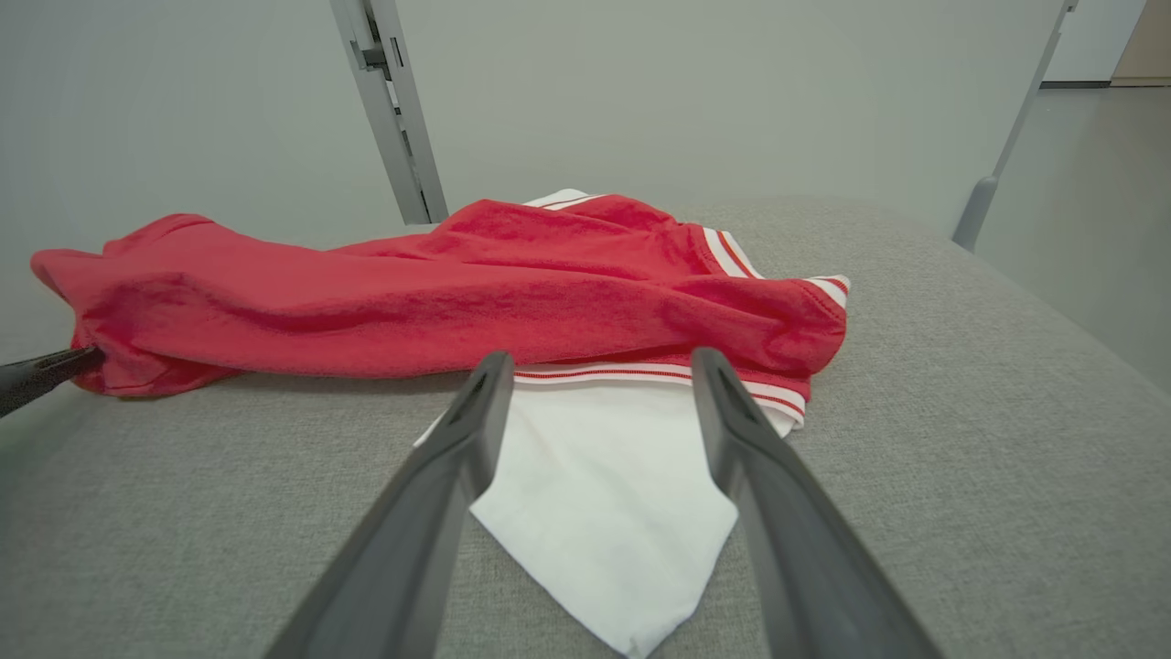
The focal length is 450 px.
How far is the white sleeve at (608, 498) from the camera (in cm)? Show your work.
Real span ≈ 11.2 cm
Edge pixels: (569, 613), (656, 363)
Apparent span = √((656 − 569)² + (613 − 363)²) = 265 px
Distance = focal length × real span ÷ apparent span = 450 × 11.2 ÷ 265 = 19.0 cm
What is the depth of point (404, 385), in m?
0.236
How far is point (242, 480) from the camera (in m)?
0.197
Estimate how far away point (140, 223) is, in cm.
71.7
